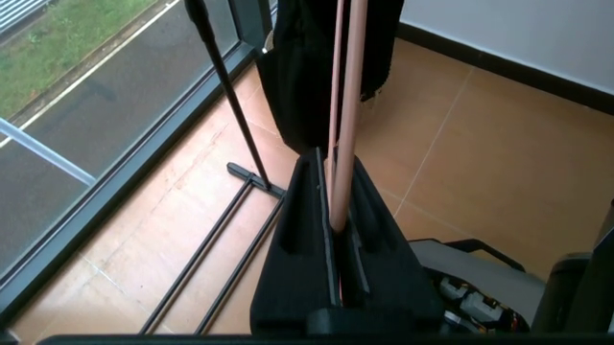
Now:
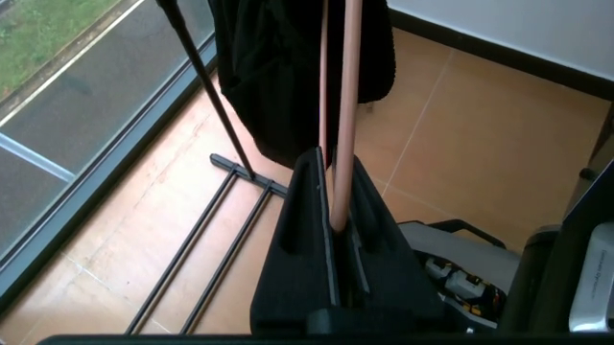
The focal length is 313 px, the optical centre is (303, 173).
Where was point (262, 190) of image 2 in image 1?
[277, 200]
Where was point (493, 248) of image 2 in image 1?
[512, 271]
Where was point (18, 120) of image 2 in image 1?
[45, 122]
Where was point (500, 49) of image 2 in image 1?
[520, 68]
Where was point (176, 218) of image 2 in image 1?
[191, 224]
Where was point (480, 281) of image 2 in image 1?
[497, 304]
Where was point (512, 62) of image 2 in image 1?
[533, 82]
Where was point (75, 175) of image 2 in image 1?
[96, 179]
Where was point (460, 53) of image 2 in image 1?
[480, 70]
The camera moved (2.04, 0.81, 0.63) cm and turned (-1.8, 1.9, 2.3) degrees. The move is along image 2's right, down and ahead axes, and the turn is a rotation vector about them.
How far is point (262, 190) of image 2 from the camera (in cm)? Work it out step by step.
Match in image 1: (277, 200)
Lens distortion: small
With the camera's turn undone = (277, 200) rotated by (1.8, -1.9, -2.3) degrees = (267, 191)
Disparity in x = 267 - 262 = 5 px, too small to triangulate
Depth by eye ≈ 125.5 cm
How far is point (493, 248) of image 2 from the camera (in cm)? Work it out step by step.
Match in image 1: (512, 271)
Lens distortion: small
With the camera's turn undone = (512, 271) rotated by (1.8, -1.9, -2.3) degrees = (499, 250)
Disparity in x = 499 - 493 = 6 px, too small to triangulate
Depth by eye ≈ 85.4 cm
